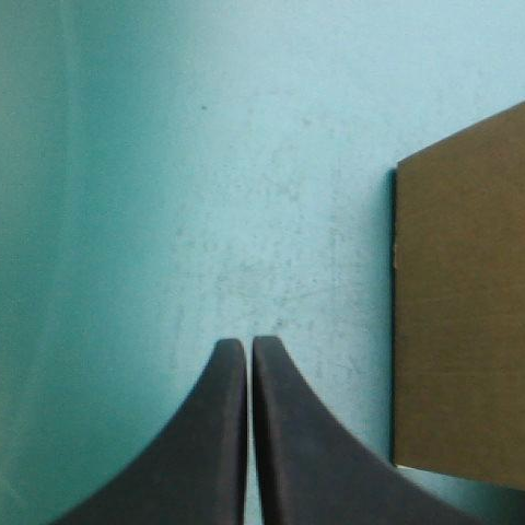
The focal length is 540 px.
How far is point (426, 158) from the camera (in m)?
0.32
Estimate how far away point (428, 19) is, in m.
0.39
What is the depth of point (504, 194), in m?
0.26
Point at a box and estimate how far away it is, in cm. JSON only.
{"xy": [496, 257], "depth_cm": 25.6}
